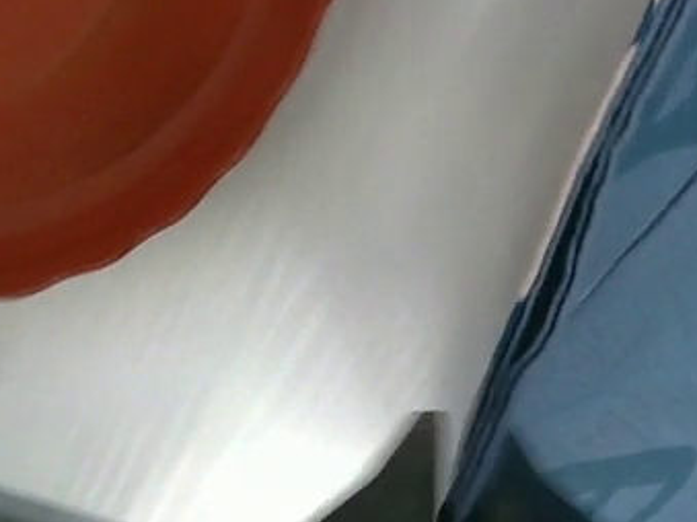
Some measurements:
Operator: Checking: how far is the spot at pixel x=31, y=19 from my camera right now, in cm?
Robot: 16.0 cm
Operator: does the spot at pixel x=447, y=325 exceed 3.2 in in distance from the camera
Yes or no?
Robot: yes
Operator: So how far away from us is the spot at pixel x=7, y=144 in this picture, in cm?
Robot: 16.8 cm
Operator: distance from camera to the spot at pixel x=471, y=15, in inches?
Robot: 6.5 in
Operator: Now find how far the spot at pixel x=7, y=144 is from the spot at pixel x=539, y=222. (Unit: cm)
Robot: 11.2 cm
